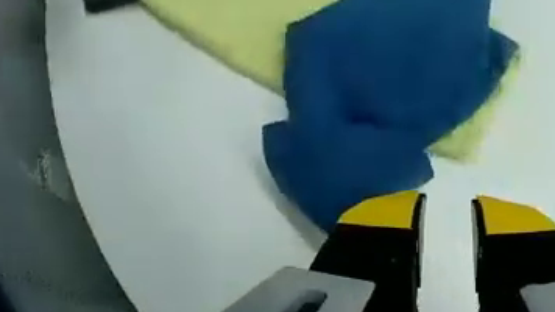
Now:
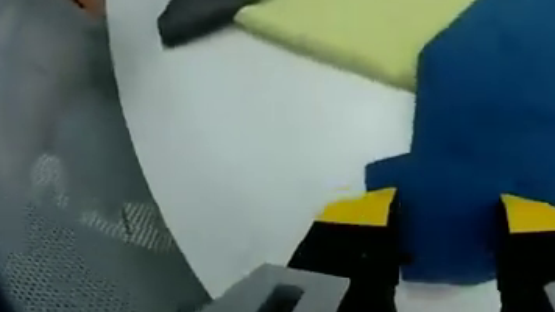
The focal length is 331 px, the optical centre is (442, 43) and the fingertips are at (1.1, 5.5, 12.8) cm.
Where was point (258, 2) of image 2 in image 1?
out of view
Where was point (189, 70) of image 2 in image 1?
[101, 38]
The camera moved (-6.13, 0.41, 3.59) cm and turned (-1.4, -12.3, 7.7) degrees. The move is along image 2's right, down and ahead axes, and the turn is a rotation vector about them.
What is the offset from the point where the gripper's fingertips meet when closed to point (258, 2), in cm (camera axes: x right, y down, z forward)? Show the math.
In image 1: out of view, so can't triangulate
Depth by eye ≈ 20.8 cm
Right of the camera ≈ -13.2 cm
Down from the camera ≈ -2.9 cm
Offset = (right, down, depth) - fingertips = (-13.2, -2.9, 20.8) - (1.1, 5.5, 12.8) = (-14.3, -8.4, 8.0) cm
Between the fingers? no
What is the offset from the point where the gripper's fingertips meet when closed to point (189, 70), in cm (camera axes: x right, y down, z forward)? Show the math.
In image 1: (101, 38)
Lens distortion: too large to triangulate
Depth by eye ≈ 17.7 cm
Right of the camera ≈ -17.4 cm
Down from the camera ≈ 1.9 cm
Offset = (right, down, depth) - fingertips = (-17.4, 1.9, 17.7) - (1.1, 5.5, 12.8) = (-18.5, -3.6, 4.9) cm
Between the fingers? no
